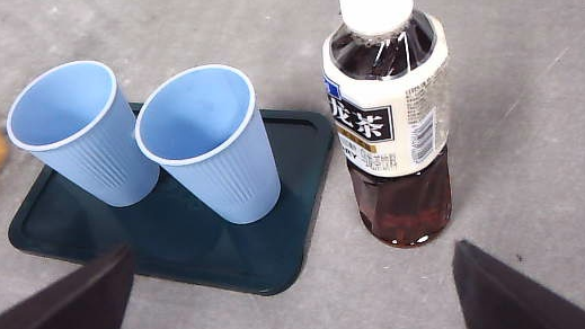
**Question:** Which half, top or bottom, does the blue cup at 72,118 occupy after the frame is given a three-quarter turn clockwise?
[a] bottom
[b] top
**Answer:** [a]

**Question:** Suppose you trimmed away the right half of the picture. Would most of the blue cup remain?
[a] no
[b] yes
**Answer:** [b]

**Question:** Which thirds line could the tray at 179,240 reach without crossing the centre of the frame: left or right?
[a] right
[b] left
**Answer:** [b]

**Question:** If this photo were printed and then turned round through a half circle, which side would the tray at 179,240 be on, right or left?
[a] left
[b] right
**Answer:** [b]

